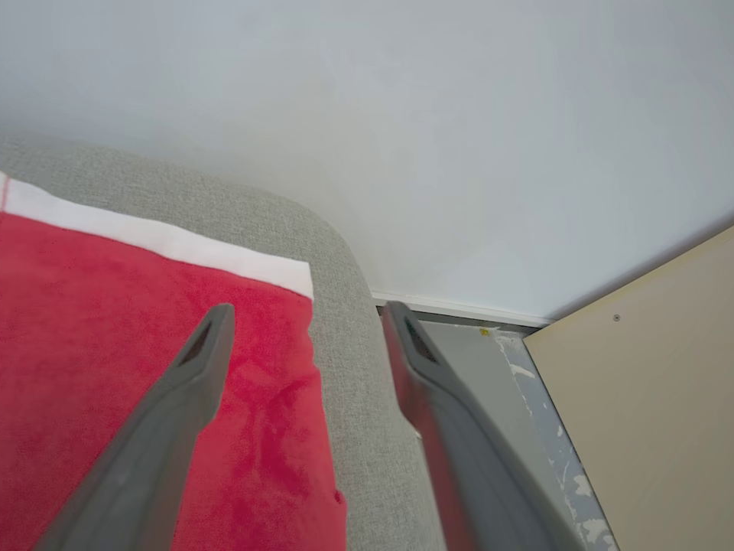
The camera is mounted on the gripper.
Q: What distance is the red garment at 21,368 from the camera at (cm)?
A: 13.9 cm
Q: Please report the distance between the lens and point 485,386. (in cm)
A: 89.9 cm
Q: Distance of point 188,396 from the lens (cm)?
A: 7.2 cm
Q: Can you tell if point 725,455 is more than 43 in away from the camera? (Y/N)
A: N
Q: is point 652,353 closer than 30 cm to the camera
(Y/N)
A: N
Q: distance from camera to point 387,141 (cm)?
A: 43.5 cm
